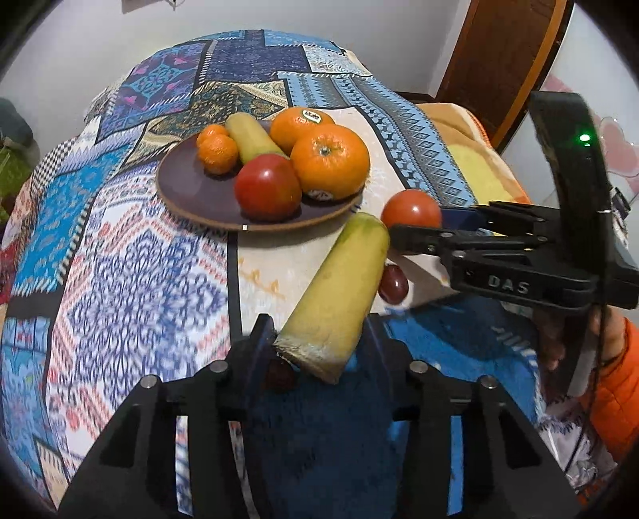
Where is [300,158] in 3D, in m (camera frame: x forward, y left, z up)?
(0.170, 0.015, 0.073)

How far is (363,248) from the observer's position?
0.145m

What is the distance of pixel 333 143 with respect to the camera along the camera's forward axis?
0.165 metres

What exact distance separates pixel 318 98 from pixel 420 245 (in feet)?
0.986

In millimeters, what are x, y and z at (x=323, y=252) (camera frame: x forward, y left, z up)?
(176, -2, 3)

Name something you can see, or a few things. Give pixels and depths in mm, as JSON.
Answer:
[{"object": "big orange", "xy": [329, 162], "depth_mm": 165}, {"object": "tomato", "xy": [411, 210], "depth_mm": 164}, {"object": "sticker", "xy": [311, 116], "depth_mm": 195}, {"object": "small dark red fruit", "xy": [393, 282], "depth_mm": 159}, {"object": "long yellow-green fruit", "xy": [339, 291], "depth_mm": 119}]

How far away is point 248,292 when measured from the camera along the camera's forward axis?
0.146m

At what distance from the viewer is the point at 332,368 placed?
9.8cm

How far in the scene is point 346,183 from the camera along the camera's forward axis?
173mm

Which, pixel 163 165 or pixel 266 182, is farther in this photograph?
pixel 163 165

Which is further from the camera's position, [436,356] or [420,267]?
[420,267]

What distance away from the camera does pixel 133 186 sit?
18.2cm

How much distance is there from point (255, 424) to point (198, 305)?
7.5cm

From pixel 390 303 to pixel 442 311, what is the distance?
0.135 feet

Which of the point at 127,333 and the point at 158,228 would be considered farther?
the point at 158,228

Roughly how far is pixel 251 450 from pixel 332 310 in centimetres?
8.3

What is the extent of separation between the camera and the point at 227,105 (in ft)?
0.916

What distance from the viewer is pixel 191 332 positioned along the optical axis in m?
0.122
